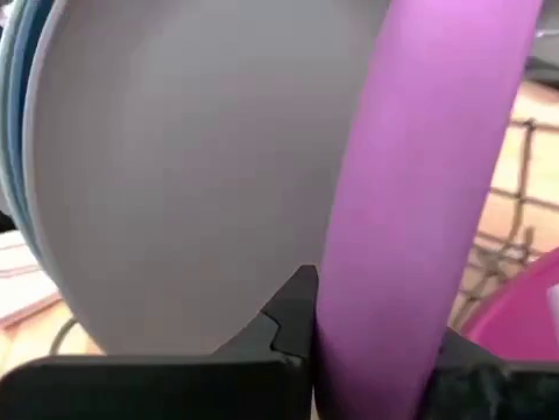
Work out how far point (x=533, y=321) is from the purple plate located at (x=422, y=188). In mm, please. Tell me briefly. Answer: About 143 mm.
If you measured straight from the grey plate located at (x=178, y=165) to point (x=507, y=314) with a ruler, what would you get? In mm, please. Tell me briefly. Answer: Looks like 159 mm.
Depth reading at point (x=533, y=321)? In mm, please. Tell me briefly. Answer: Maybe 154 mm.
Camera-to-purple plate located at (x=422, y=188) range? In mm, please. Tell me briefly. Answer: Around 53 mm.
